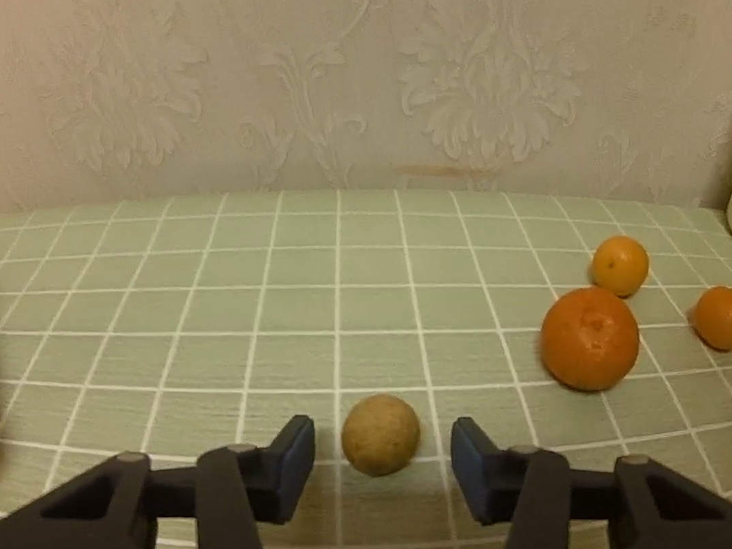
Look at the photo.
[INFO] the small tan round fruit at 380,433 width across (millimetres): 26
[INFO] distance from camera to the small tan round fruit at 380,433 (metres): 0.161
